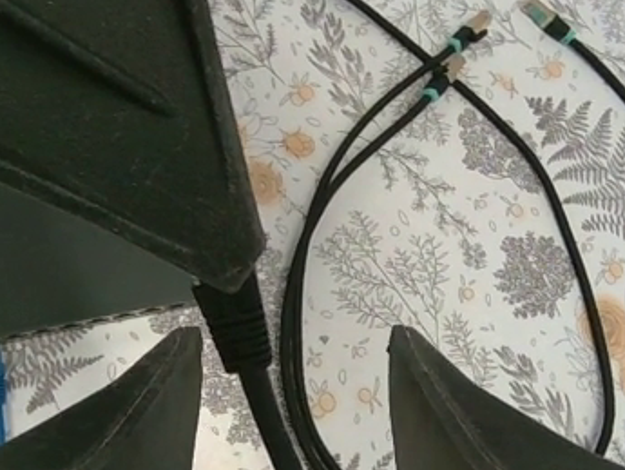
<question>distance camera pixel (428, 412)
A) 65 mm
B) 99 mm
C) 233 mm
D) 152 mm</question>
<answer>B) 99 mm</answer>
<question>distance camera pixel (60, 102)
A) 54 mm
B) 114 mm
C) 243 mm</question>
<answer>B) 114 mm</answer>
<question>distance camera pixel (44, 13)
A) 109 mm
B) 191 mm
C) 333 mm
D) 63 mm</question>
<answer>A) 109 mm</answer>
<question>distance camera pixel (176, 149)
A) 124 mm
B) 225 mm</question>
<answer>A) 124 mm</answer>
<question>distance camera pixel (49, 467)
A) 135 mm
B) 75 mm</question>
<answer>B) 75 mm</answer>
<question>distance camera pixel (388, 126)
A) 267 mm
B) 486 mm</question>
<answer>B) 486 mm</answer>
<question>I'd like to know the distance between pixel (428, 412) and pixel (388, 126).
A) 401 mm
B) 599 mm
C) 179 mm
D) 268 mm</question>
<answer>A) 401 mm</answer>
